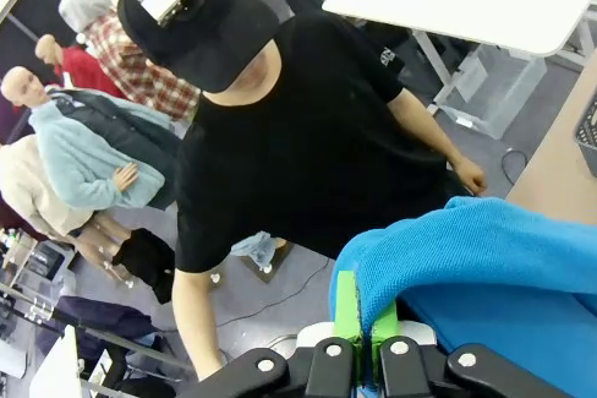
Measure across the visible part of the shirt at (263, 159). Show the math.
Real span ≈ 43.2 cm
Opposite edges: (177, 199), (388, 102)
Span in pixels = sqrt((388 - 177)^2 + (199 - 102)^2) = 232 px
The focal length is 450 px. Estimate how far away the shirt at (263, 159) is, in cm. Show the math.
Distance from the camera = focal length * real span / span in pixels = 450 * 43.2 / 232 = 83.8 cm
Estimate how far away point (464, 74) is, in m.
2.261
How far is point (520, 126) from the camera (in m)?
2.019
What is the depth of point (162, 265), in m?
2.700
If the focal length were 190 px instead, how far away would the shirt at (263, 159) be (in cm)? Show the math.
Distance from the camera = focal length * real span / span in pixels = 190 * 43.2 / 232 = 35.4 cm
